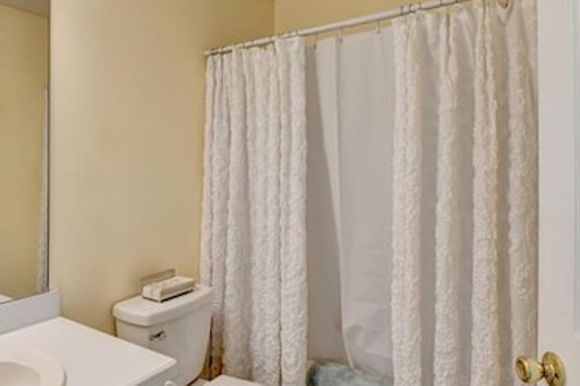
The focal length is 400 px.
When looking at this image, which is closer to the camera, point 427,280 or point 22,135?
point 22,135

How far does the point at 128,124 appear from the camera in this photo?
1.51m

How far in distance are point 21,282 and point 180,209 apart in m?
0.77

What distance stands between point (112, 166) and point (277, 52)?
86cm

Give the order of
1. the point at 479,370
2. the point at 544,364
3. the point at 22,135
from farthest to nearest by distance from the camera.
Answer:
the point at 479,370, the point at 22,135, the point at 544,364

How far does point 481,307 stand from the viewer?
142 centimetres

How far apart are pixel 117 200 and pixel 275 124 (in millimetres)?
747

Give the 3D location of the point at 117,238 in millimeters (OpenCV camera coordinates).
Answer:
(-687, 178, 1482)

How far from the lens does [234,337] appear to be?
74.0 inches

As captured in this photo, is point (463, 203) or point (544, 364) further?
point (463, 203)

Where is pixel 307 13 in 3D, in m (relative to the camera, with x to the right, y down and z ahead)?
(0.08, -1.08, 2.42)

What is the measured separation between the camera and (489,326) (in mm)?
1411

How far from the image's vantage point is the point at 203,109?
194cm

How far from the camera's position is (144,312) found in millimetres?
1413

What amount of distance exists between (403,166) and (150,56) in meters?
1.11

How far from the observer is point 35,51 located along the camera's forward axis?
46.0 inches

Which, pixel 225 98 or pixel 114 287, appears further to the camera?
pixel 225 98

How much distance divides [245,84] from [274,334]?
1.13 m

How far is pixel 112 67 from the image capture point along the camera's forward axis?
1430mm

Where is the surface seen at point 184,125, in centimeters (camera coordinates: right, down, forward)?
(-52, -32, 183)

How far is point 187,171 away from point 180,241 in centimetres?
33

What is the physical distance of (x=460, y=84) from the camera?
149cm

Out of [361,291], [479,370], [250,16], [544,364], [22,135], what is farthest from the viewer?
[250,16]
